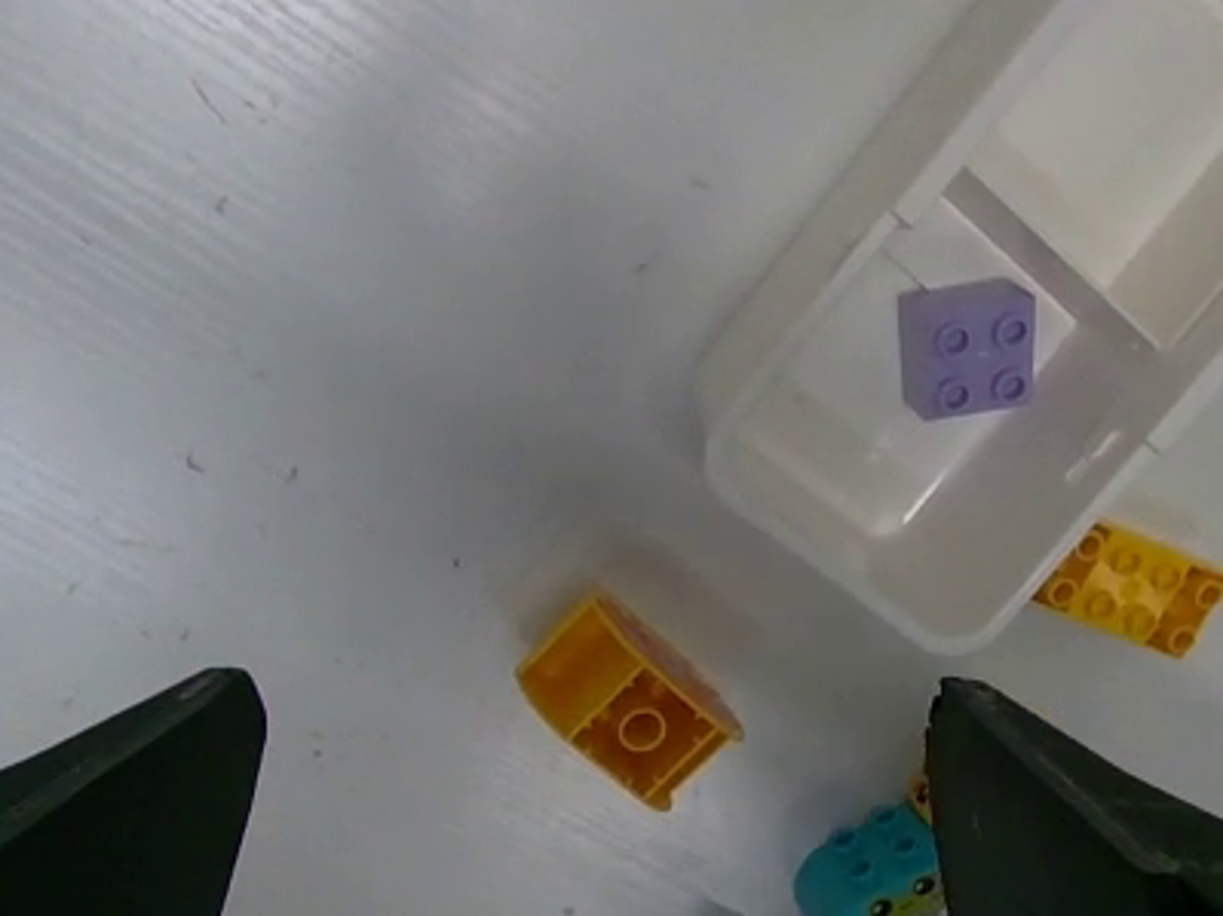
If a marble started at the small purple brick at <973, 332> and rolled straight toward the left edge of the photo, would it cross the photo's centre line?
yes
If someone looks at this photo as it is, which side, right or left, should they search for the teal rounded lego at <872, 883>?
right
